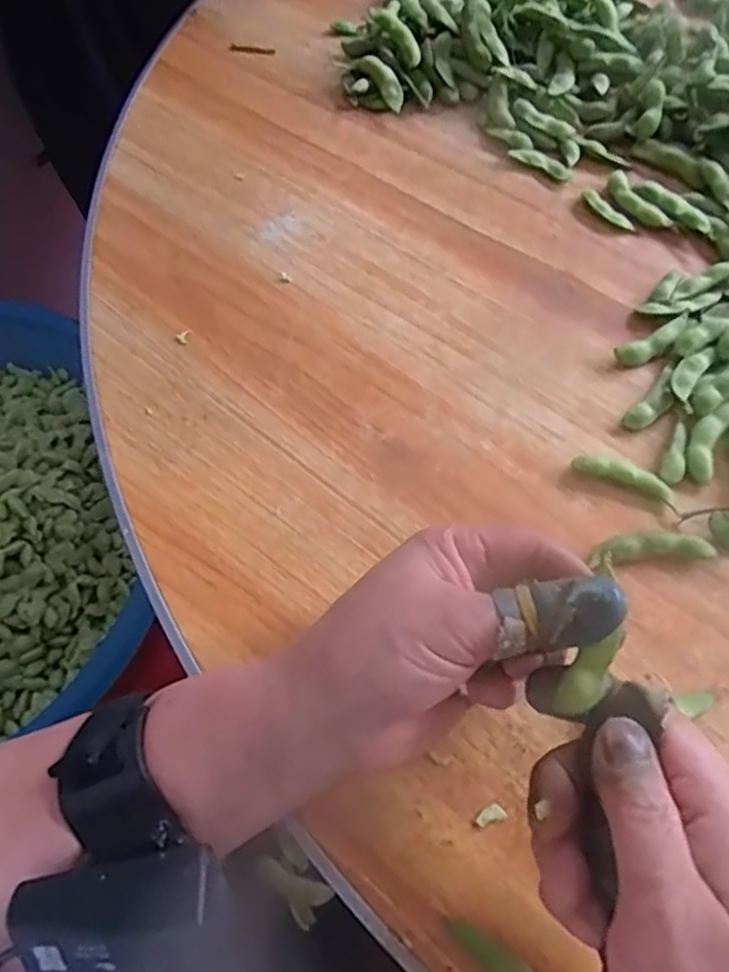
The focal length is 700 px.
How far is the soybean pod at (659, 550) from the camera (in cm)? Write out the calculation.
Endpoints: (587, 562), (716, 550)
Physical size ≈ 6.1 cm
Size in pixels = √((716 − 587)² + (562 − 550)²) = 130 px
Distance from the camera = focal length × physical size / size in pixels = 700 × 6.1 / 130 = 32.8 cm
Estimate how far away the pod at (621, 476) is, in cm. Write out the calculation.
Endpoints: (571, 460), (673, 495)
Physical size ≈ 5.4 cm
Size in pixels = √((673 − 571)² + (495 − 460)²) = 108 px
Distance from the camera = focal length × physical size / size in pixels = 700 × 5.4 / 108 = 35.0 cm
